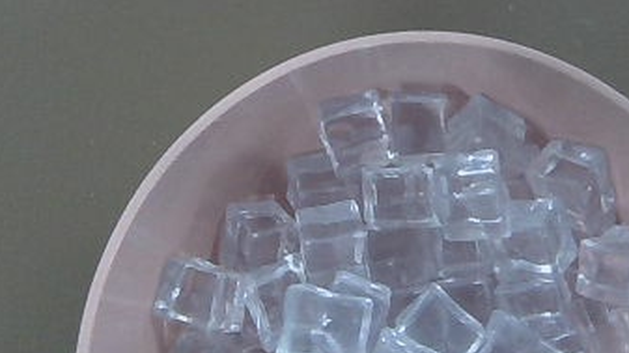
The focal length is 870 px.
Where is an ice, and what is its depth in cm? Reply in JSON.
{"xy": [622, 262], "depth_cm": 28.7}
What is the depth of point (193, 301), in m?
0.291
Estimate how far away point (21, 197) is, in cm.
33.9
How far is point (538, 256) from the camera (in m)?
0.286
